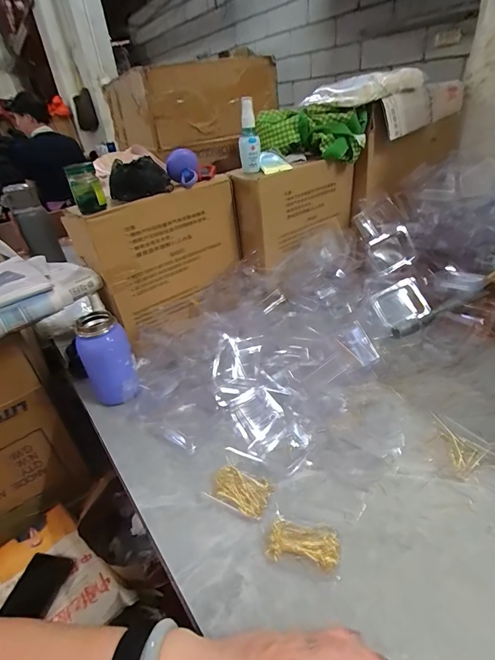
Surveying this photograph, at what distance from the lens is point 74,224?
0.544 m

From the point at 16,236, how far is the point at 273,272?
0.748 meters

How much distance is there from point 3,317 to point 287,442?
43.8cm

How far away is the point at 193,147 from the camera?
0.814 meters

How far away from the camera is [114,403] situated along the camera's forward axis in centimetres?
57.1

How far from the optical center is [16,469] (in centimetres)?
69.0

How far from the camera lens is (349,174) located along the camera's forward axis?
0.789 metres

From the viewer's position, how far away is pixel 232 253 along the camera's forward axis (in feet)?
2.389

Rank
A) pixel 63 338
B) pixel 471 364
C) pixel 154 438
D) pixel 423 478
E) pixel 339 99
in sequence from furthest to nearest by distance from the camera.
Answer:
pixel 63 338
pixel 339 99
pixel 471 364
pixel 154 438
pixel 423 478

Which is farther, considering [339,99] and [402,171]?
[402,171]

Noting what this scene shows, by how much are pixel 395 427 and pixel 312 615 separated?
25.0 cm

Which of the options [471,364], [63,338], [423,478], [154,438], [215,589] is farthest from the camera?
[63,338]

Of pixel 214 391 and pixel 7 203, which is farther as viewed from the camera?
pixel 7 203

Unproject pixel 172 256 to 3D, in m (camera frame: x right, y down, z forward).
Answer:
(-0.139, -0.135, 0.652)

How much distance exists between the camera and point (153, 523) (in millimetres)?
404

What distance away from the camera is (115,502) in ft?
2.397

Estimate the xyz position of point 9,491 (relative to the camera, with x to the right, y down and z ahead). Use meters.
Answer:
(-0.471, 0.321, 0.699)

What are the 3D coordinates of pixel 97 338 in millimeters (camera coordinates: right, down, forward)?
(-217, 12, 511)

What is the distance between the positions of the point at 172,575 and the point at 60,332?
58.1 cm

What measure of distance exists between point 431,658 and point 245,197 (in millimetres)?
663

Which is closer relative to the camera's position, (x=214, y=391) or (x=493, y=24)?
(x=214, y=391)

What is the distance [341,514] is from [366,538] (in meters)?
0.032

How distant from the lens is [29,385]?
0.642 meters
